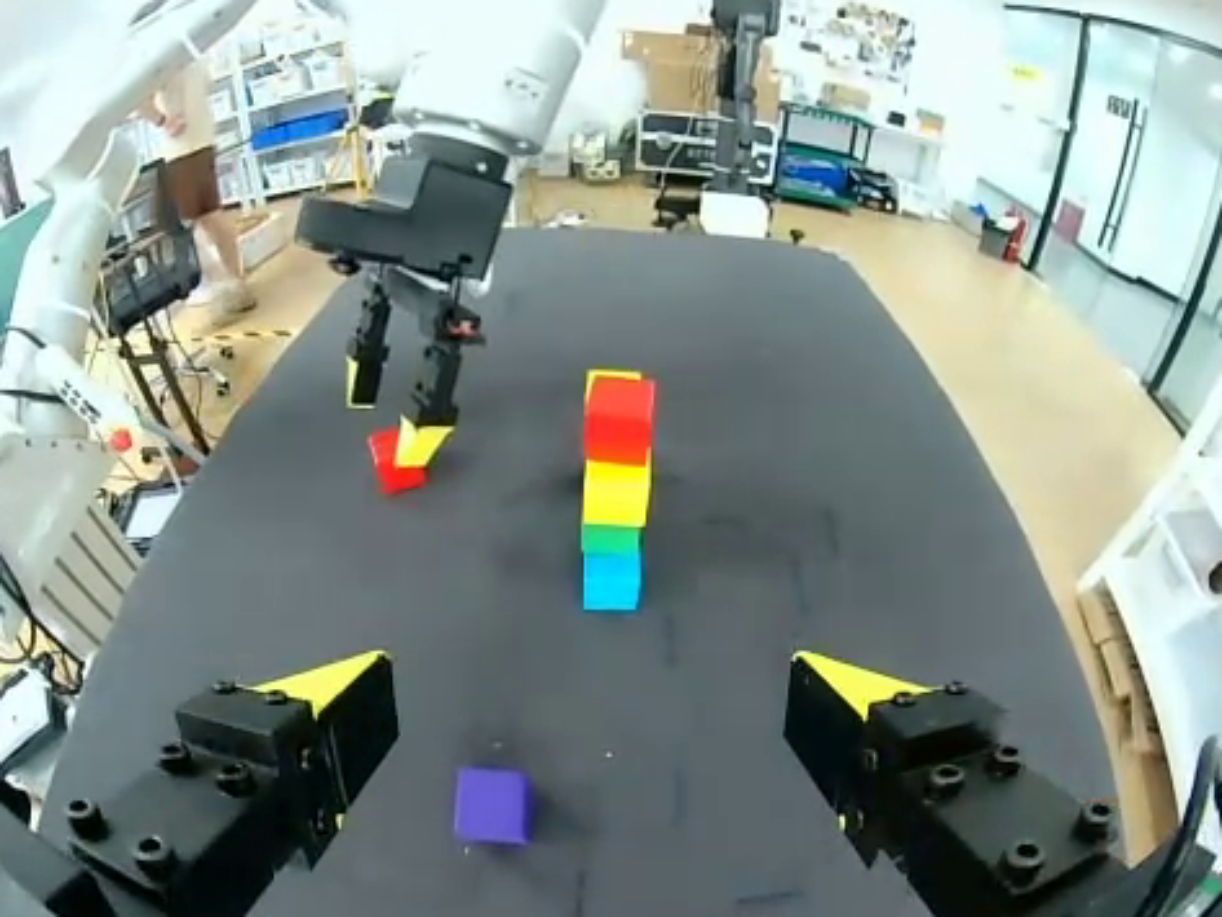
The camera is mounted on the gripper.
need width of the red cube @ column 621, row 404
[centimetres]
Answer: about 3.0 cm
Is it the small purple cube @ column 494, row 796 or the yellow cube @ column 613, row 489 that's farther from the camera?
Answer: the yellow cube
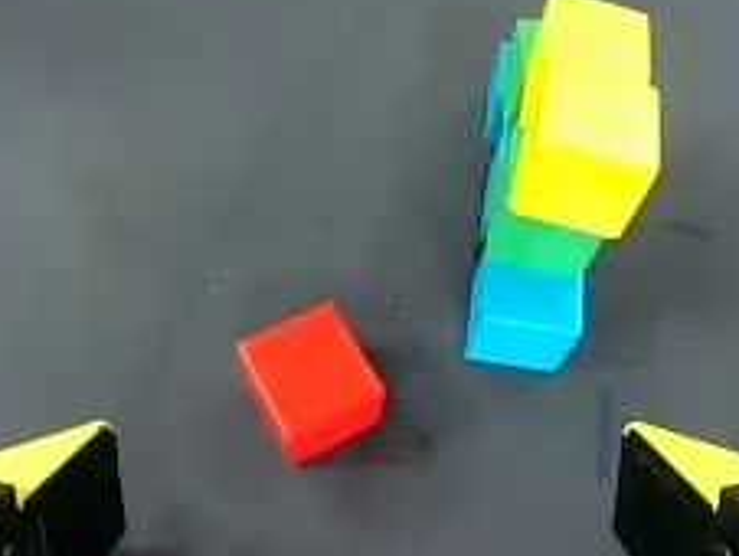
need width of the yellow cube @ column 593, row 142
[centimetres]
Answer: about 3.3 cm
